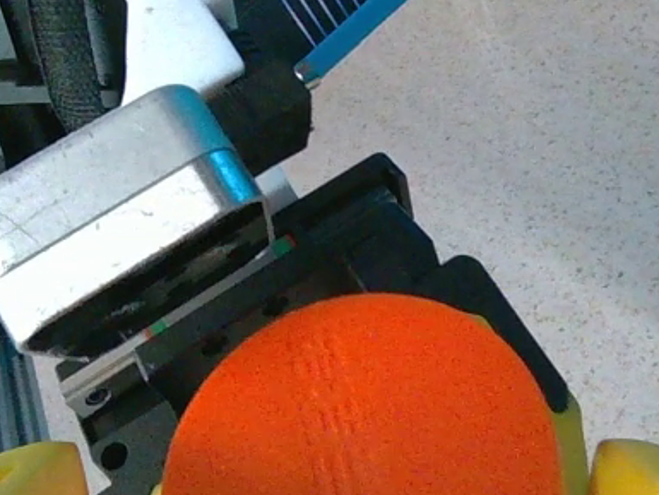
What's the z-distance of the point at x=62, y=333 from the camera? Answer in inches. Somewhere near 3.9 in.
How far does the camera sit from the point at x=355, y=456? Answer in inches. It's 3.2 in away.
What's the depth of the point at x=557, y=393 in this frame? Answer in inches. I'd say 5.5 in.
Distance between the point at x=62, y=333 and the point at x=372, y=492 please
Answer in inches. It comes to 2.0 in.
